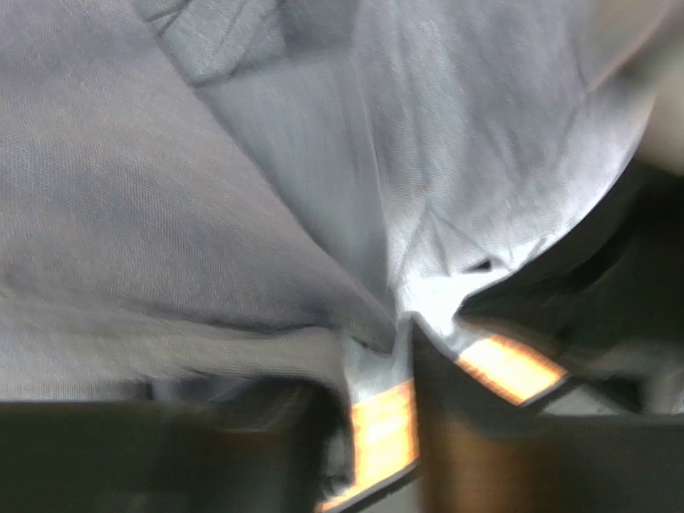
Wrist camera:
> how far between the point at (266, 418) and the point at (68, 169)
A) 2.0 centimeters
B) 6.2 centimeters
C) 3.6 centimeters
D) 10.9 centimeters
D
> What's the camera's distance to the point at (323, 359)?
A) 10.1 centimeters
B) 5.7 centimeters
A
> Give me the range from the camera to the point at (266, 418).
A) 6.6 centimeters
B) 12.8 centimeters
A
